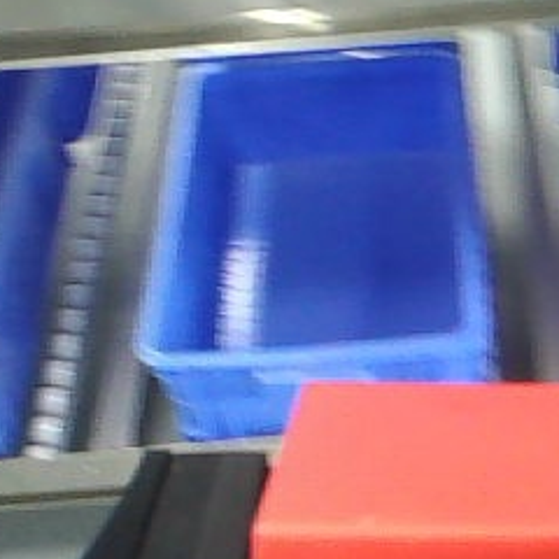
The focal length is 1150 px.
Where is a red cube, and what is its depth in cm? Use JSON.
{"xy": [462, 541], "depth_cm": 9.1}
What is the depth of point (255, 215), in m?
1.410
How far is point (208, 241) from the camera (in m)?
1.285
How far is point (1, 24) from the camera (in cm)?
85.0
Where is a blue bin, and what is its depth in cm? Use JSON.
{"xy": [322, 236], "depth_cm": 137.1}
